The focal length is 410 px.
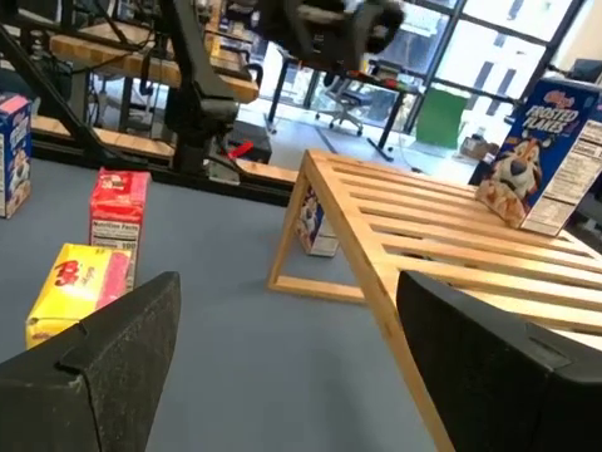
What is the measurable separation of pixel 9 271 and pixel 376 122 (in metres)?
4.765

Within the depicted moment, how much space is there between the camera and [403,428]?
367mm

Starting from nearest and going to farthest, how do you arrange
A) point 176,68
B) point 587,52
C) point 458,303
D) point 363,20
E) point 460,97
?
1. point 458,303
2. point 363,20
3. point 176,68
4. point 587,52
5. point 460,97

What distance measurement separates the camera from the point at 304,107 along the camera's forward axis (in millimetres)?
4640

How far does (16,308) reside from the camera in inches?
13.14

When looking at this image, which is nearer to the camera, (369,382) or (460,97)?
(369,382)

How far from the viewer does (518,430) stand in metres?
0.069

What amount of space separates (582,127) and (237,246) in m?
0.374

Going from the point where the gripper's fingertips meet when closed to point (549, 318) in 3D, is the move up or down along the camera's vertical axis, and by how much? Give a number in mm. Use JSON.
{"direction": "down", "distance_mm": 36}

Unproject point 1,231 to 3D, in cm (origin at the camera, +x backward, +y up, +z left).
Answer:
(-40.8, -0.6, 32.1)

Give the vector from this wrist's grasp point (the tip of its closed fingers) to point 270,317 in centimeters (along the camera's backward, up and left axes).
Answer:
(-32.5, -7.8, 3.3)

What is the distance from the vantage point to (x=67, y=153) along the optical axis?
57.9 centimetres

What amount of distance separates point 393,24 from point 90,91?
1476mm

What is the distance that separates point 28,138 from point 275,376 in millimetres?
390

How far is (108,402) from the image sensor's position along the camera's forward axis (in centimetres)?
6.4

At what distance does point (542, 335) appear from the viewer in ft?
0.241

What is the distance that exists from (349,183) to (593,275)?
200 mm

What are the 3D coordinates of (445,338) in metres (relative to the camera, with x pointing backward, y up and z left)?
(-0.088, -0.023, -0.030)

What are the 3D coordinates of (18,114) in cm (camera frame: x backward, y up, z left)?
(-40.6, 11.9, 30.2)

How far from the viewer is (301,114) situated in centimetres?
469.3

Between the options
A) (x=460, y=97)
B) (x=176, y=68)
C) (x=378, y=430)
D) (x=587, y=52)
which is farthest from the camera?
(x=460, y=97)

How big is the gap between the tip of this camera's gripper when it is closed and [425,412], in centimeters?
10.0

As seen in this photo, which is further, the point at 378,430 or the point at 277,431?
the point at 378,430

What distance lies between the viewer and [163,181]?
62.5cm

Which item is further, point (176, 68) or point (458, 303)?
point (176, 68)

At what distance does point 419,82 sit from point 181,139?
457.3 cm

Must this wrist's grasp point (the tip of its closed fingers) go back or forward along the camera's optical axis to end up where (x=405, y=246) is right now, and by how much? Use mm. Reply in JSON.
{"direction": "forward", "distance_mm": 169}
